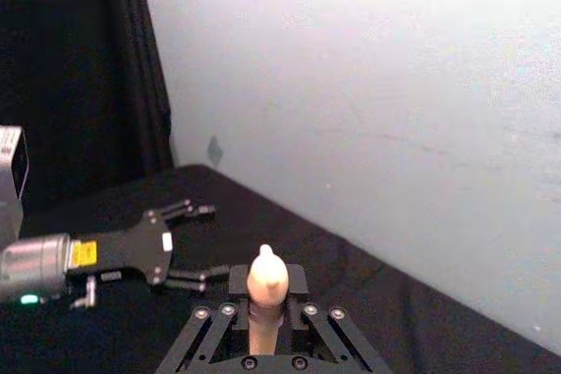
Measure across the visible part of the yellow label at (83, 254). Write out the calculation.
Real size ≈ 2.3 cm
Edges: (72, 254), (96, 254)
Apparent size = 96 - 72 = 24 px
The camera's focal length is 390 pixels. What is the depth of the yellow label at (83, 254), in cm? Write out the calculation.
Distance from the camera = focal length * real size / apparent size = 390 * 2.3 / 24 = 37.4 cm
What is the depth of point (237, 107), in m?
0.732
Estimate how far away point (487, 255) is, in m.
0.414
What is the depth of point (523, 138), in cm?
35.4
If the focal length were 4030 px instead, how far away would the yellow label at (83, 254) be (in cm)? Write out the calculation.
Distance from the camera = focal length * real size / apparent size = 4030 * 2.3 / 24 = 386.2 cm
